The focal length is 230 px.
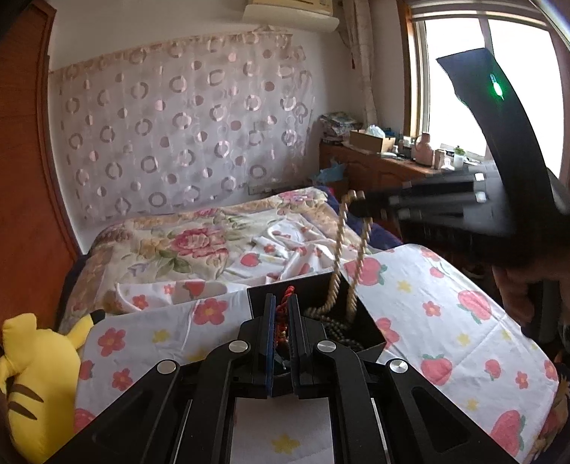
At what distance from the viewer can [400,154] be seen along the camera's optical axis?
1628 millimetres

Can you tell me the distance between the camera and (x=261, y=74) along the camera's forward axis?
1.659 metres

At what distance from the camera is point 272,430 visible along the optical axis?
169 mm

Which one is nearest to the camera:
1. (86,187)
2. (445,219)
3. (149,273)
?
(445,219)

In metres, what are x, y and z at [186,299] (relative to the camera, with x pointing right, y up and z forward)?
(-0.300, -0.202, 0.640)

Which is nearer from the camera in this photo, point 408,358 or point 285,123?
point 408,358

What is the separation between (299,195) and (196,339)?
1.227m

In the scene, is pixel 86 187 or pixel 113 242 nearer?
pixel 113 242

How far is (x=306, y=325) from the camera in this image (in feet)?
0.305

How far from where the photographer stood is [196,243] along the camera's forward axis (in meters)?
1.003

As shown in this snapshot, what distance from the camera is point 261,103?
1784 mm

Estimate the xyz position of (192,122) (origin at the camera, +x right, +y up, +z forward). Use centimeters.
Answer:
(-74.7, 89.6, 163.7)

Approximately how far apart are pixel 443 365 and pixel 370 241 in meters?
0.824

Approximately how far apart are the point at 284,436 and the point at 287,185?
210.8 cm

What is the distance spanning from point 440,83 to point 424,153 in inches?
28.29

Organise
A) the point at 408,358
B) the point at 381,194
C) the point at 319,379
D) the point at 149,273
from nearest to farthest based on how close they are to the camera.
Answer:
the point at 319,379, the point at 381,194, the point at 408,358, the point at 149,273

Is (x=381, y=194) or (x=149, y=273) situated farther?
(x=149, y=273)

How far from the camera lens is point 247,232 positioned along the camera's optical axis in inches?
42.28

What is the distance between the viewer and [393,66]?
1500 millimetres

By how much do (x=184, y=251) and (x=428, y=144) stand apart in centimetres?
166.9

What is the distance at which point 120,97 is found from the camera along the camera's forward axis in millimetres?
1256

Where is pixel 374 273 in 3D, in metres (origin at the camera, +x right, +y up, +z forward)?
(0.160, -0.072, 0.386)

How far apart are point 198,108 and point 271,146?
2.408ft
